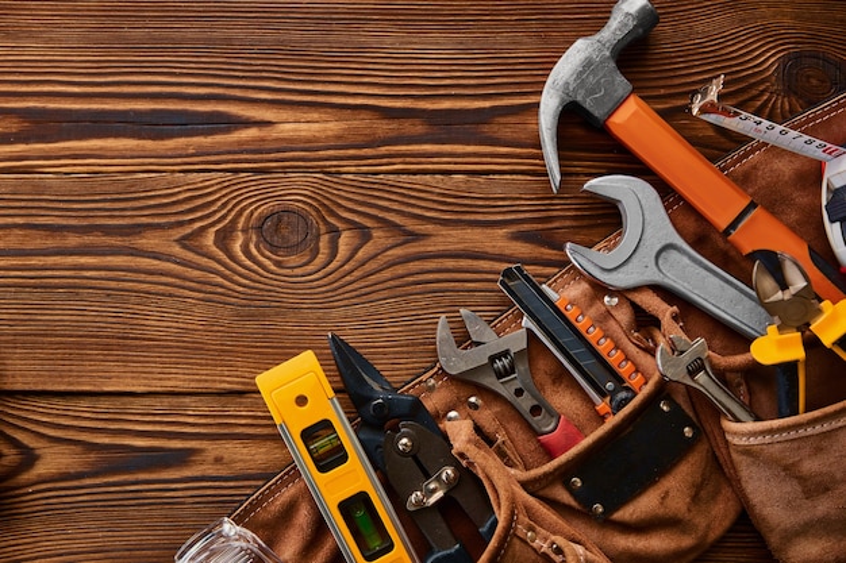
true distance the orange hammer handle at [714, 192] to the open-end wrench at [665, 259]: 5.8 cm
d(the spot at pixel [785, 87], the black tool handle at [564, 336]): 25.6 cm
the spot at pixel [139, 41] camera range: 96.3 cm
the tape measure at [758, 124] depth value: 89.6 cm
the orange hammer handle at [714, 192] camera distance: 91.5 cm
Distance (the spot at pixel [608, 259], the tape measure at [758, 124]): 13.7 cm
